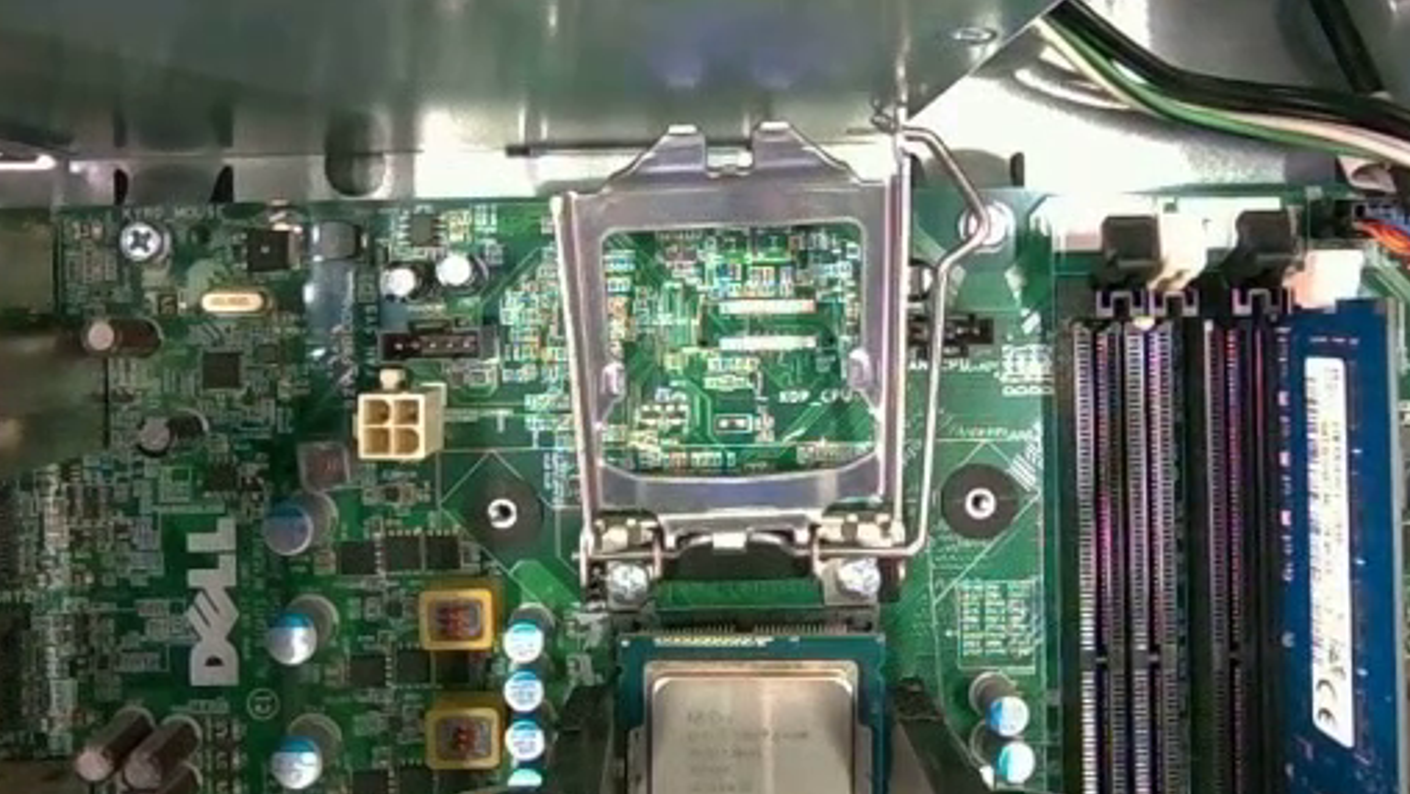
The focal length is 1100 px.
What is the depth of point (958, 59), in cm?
11.7
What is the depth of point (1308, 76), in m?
0.18
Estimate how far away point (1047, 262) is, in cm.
17.4
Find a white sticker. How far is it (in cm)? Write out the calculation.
Position in the image: (1322, 376)
Edges: (1326, 359), (1333, 736)
Span in pixels = sqrt((1333 - 1326)^2 + (736 - 359)^2) = 377 px
Real span ≈ 5.3 cm
Distance = focal length * real span / span in pixels = 1100 * 5.3 / 377 = 15.5 cm
